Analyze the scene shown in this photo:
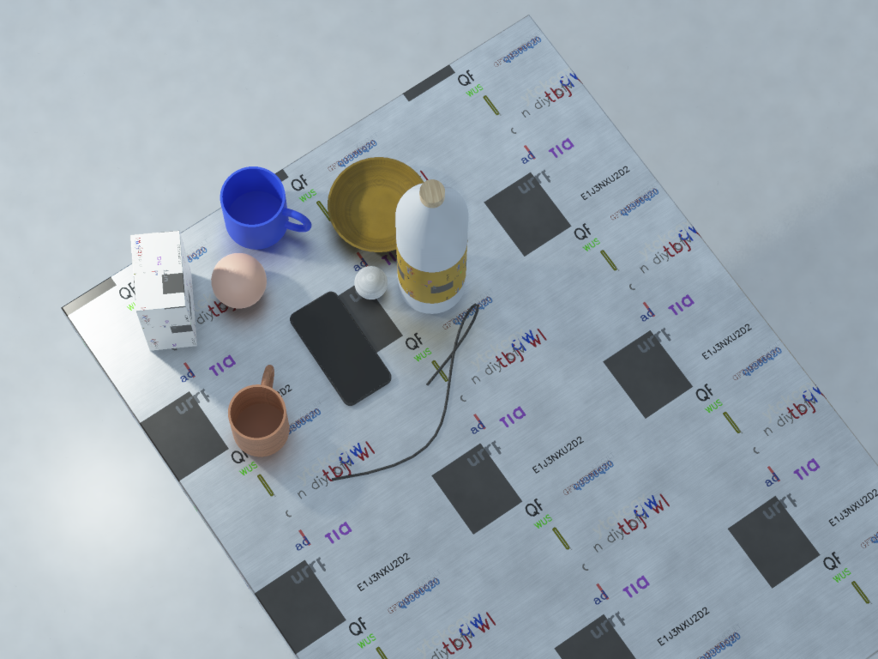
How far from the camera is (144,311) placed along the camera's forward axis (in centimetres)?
289.9

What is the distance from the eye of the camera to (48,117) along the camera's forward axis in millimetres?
3804

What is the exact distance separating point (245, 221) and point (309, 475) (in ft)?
1.158

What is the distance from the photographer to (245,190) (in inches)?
121.88

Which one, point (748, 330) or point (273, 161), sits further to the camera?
point (273, 161)

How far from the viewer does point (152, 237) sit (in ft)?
9.597

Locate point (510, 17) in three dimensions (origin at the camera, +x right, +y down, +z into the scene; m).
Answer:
(0.117, -0.508, 3.866)

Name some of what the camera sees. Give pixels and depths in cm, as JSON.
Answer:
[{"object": "phone", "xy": [340, 348], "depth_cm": 303.3}, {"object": "box", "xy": [164, 290], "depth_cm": 290.3}]

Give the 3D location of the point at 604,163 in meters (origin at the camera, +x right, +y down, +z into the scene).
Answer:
(0.218, -0.219, 3.126)

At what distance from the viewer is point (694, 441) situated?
9.856ft

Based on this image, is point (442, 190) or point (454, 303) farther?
point (454, 303)

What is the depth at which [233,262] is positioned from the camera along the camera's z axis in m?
3.007

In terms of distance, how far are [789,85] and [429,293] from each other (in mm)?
1083

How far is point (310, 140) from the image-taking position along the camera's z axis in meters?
3.794

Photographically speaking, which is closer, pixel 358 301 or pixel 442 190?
pixel 442 190

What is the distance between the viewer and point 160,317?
2926 millimetres

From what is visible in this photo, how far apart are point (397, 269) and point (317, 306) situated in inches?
4.70

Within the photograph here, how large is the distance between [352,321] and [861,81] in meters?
1.184
